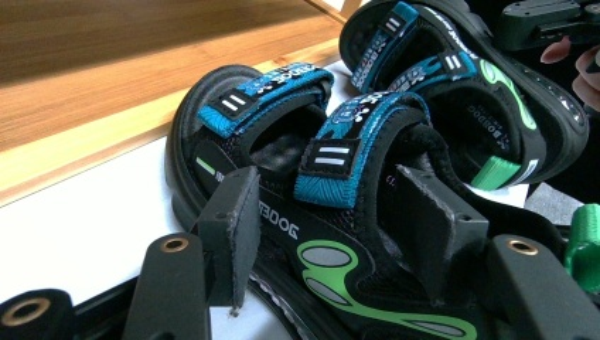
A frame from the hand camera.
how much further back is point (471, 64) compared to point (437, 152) About 73 millimeters
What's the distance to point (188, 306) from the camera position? About 50 millimeters
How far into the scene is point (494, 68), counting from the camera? About 186 millimeters
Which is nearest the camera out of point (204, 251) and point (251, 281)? Point (204, 251)
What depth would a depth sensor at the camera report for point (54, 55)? About 185 millimeters
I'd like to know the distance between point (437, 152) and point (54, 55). About 222 millimeters
